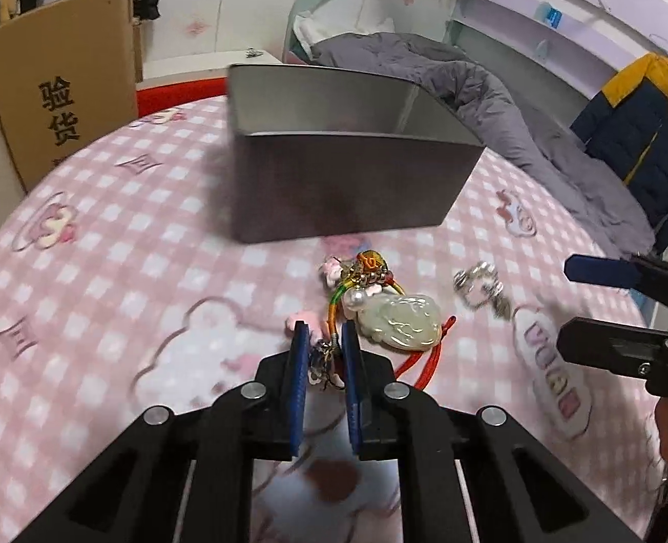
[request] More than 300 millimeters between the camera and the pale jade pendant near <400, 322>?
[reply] No
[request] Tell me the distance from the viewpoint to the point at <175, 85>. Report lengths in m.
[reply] 0.979 meters
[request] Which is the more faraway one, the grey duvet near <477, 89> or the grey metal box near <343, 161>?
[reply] The grey duvet
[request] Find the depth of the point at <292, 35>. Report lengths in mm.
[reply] 1262 millimeters
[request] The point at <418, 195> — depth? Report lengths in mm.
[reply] 176 millimeters
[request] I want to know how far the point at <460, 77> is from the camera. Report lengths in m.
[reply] 0.924 meters
